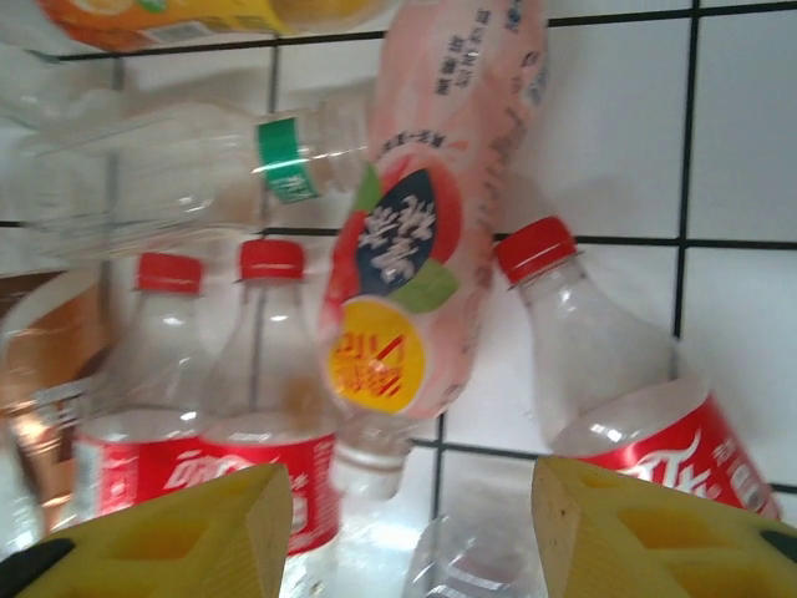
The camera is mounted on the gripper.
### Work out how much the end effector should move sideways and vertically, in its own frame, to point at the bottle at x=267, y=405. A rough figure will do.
Aligning the claw with the bottle at x=267, y=405 in the end effector's frame takes 6cm left and 6cm down.

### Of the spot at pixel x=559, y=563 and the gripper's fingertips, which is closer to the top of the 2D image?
The gripper's fingertips are closer to the top edge than the spot at pixel x=559, y=563.

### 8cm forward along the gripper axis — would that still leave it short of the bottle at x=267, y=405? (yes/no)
Yes.

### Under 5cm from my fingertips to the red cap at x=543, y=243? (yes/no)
No.

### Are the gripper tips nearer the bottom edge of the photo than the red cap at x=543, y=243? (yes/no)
Yes.

